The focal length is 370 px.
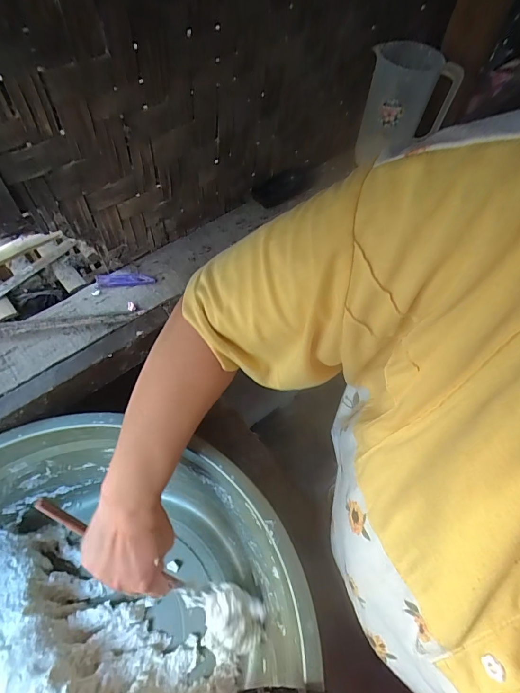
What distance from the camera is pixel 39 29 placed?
1.089ft

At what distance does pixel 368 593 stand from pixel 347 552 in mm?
30

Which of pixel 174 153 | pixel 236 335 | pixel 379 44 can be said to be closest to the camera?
pixel 236 335

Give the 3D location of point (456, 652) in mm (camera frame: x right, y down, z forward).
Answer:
(117, 182, 222)

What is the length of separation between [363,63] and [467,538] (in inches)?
28.11

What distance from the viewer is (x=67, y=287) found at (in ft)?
1.89

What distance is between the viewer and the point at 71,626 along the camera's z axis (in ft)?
1.35

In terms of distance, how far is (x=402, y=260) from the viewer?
183 mm

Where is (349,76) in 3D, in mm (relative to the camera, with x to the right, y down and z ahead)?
(151, -453, 625)

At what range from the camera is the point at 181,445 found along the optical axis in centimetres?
32.7

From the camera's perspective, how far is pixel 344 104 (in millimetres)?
672

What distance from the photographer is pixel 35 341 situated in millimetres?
515

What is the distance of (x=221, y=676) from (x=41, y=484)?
29.5 cm

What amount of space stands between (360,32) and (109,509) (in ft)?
2.37

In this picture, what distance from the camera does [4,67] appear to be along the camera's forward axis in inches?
13.39

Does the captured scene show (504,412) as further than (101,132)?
No

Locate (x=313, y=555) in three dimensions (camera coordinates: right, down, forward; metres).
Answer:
(0.078, 0.303, 0.541)

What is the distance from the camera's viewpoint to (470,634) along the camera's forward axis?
8.44 inches

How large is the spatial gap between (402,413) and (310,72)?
57.2 cm

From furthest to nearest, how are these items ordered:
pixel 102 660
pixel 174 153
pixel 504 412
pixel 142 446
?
pixel 174 153, pixel 102 660, pixel 142 446, pixel 504 412

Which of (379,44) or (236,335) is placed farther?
(379,44)

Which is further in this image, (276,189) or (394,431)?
(276,189)

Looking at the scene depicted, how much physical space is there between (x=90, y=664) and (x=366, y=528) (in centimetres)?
35.4
